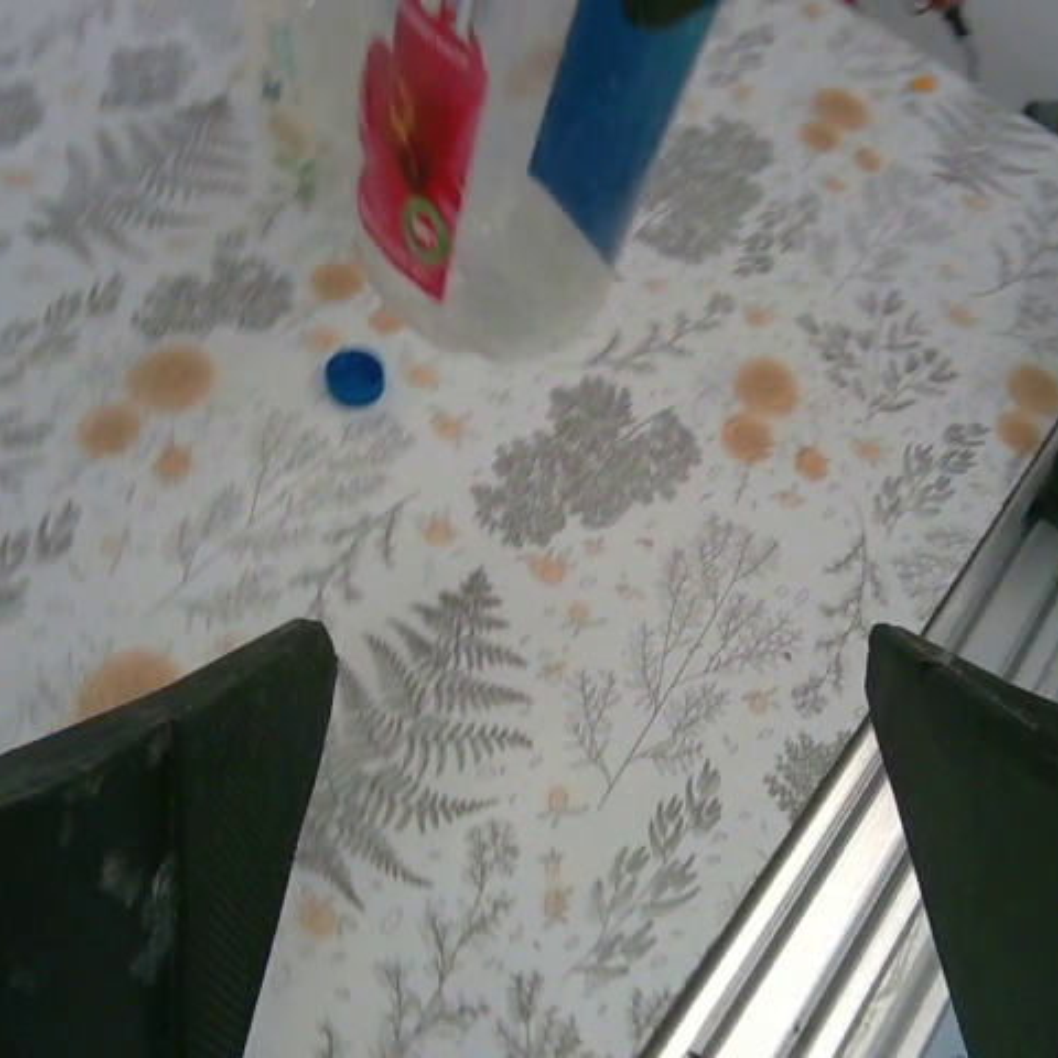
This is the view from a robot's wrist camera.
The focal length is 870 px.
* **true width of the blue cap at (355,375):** 29 millimetres
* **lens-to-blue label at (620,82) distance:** 149 millimetres
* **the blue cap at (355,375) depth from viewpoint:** 456 millimetres
